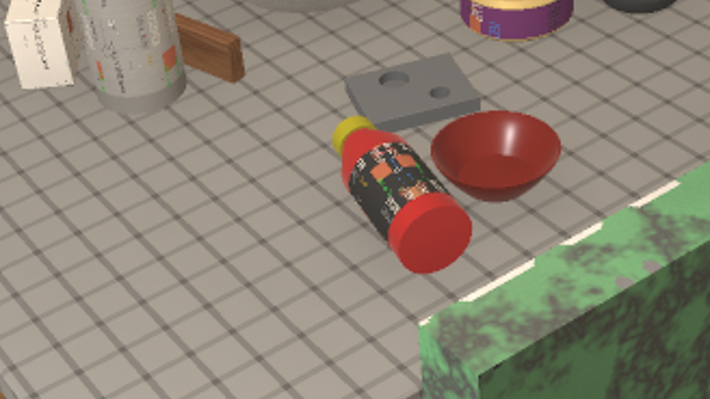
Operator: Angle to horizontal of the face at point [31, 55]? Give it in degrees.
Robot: 90 degrees
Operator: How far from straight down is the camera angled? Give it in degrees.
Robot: 52 degrees
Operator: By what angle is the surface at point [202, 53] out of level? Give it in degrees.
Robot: 90 degrees
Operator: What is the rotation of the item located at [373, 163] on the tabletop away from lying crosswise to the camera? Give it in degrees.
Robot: 66 degrees
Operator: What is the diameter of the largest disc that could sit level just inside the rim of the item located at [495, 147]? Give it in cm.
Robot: 8 cm
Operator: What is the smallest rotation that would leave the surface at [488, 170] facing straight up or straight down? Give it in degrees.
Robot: 0 degrees
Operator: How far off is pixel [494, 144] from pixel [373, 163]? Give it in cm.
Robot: 11 cm
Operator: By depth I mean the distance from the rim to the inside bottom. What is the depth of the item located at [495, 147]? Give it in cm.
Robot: 2 cm
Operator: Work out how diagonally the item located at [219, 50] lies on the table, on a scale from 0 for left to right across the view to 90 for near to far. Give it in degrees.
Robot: 39 degrees
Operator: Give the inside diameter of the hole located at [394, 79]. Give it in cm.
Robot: 2 cm
